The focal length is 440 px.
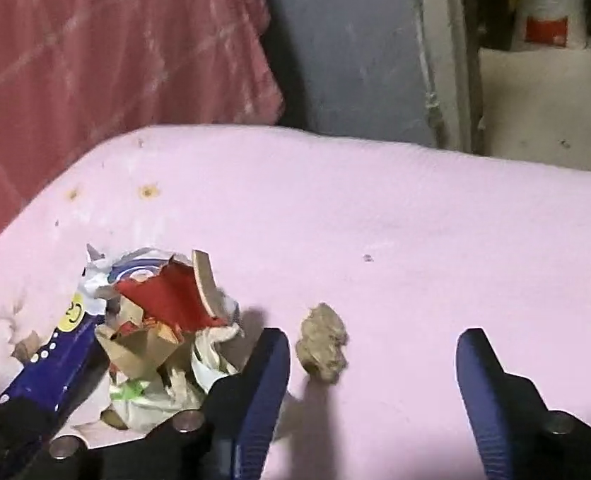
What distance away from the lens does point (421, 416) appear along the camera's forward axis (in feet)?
0.395

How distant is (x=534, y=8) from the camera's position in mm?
1098

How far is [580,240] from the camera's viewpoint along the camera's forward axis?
0.141 meters

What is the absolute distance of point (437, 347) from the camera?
134mm

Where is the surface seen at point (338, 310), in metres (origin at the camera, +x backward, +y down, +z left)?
(-0.159, 0.026, -0.016)

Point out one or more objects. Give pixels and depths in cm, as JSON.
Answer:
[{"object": "pink checked cloth", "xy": [18, 38], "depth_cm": 28.8}]

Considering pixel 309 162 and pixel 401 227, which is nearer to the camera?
pixel 401 227

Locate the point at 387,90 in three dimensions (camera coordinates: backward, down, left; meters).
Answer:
(-0.635, -0.232, -0.138)

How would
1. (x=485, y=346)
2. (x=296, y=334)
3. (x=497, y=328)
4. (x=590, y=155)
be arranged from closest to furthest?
(x=485, y=346), (x=497, y=328), (x=296, y=334), (x=590, y=155)

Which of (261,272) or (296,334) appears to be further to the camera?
(261,272)

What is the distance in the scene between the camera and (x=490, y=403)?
0.081 m

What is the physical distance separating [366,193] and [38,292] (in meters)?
0.195

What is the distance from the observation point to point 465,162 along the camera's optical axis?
20.0 cm

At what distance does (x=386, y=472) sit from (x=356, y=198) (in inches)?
4.90

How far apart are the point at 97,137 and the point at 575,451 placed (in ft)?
1.440

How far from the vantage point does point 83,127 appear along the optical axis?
0.375 metres

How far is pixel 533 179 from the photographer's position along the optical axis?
176 millimetres

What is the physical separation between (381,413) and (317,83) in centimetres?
63.4
